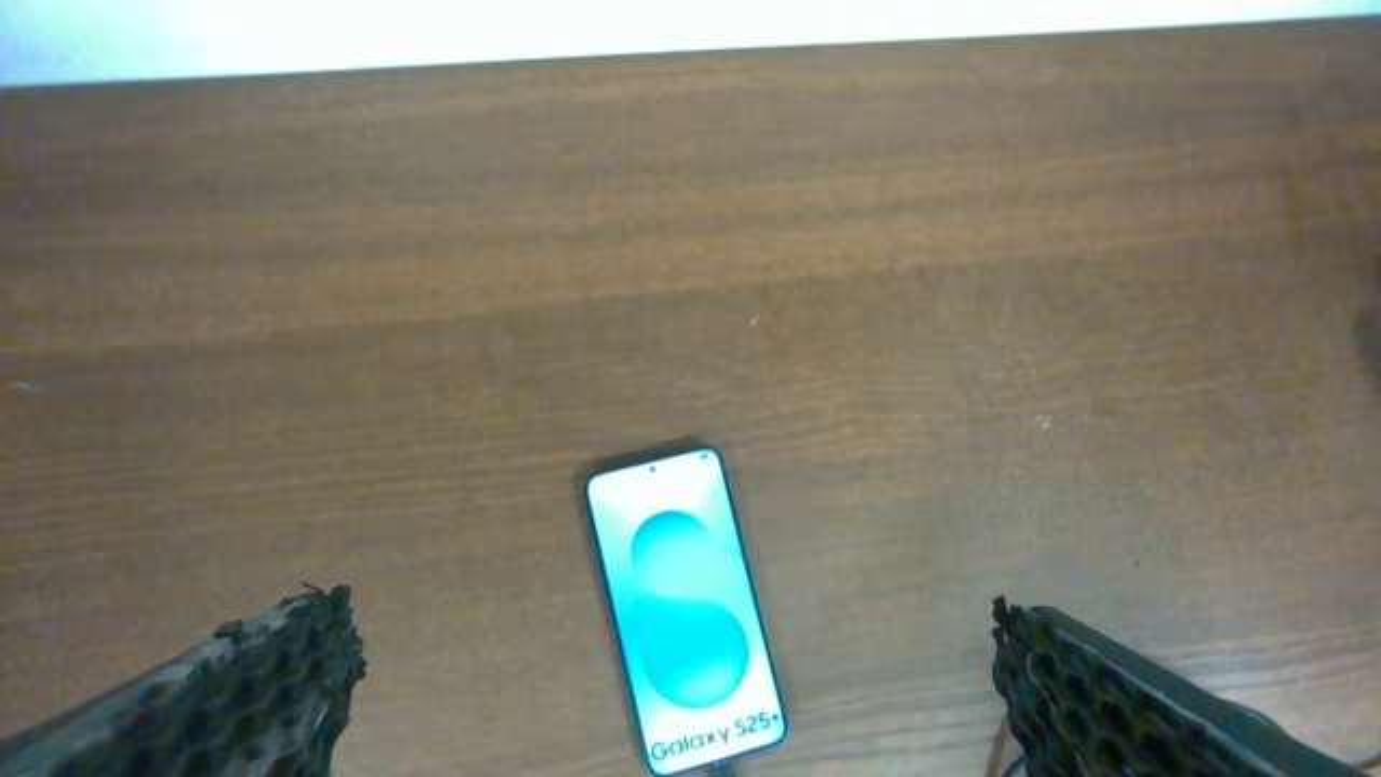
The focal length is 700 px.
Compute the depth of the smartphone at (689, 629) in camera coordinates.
about 36.7 cm
